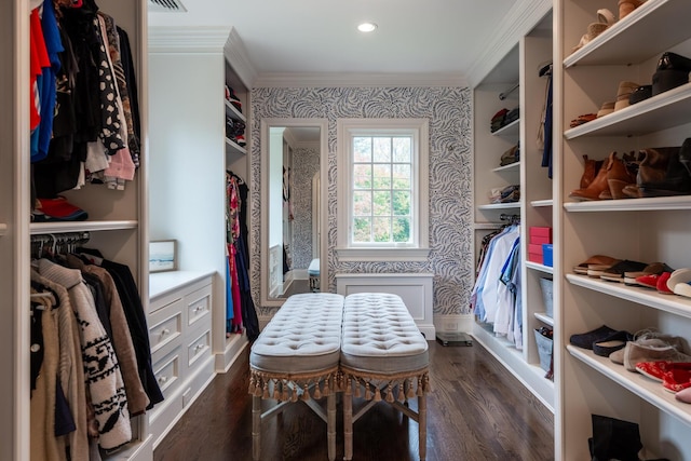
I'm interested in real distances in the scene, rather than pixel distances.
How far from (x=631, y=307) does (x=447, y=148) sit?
8.07 ft

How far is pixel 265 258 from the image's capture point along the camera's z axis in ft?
12.6

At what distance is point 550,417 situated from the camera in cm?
225

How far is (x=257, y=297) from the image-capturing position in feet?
12.8

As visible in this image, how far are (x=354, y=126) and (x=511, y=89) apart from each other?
4.96 ft

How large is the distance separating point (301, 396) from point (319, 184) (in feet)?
8.01

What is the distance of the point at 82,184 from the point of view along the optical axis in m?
1.34

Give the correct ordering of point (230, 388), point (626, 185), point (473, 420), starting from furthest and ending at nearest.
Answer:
point (230, 388), point (473, 420), point (626, 185)

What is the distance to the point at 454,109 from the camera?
3848 millimetres

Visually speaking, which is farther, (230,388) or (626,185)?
(230,388)

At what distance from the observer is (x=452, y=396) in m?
2.52

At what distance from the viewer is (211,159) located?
2.89 metres

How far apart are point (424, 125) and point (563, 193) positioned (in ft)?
7.64

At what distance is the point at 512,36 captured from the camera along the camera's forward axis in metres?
2.80

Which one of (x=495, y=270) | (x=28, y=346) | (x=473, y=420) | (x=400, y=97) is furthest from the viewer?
(x=400, y=97)

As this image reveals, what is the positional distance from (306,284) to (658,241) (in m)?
2.95

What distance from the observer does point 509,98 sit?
375 cm

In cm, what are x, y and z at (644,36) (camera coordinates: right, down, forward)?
(111, -73, 144)

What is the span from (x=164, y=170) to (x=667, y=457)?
130 inches

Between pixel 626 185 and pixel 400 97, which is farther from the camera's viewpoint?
pixel 400 97

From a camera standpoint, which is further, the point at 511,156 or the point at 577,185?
the point at 511,156

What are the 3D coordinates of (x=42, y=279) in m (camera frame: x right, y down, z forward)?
(-0.94, 0.15, 1.20)

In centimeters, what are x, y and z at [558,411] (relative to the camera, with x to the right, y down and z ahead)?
(95, 81, 172)
